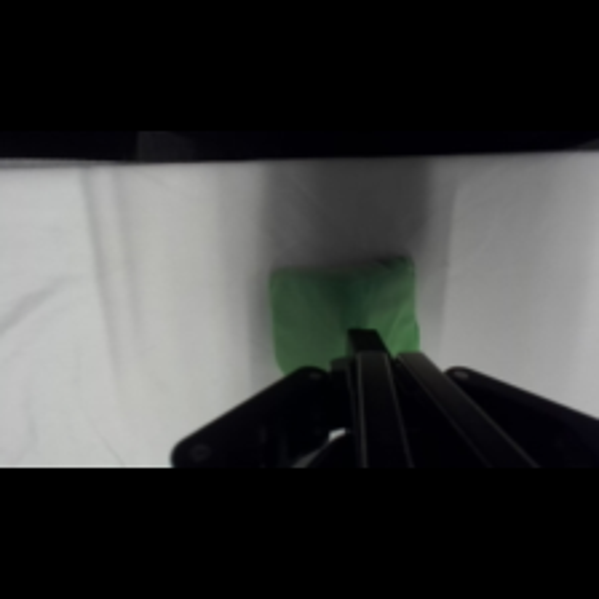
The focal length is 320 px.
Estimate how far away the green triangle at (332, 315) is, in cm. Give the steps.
Actual size ≈ 9.3 cm
Edge pixels: (274, 321), (415, 308)
Size in the image = √((415 − 274)² + (321 − 308)²) = 142 px
Distance = focal length × actual size / size in the image = 320 × 9.3 / 142 = 21.0 cm
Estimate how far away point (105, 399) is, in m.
0.242
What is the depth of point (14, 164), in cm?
20.7
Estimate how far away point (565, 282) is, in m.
0.222
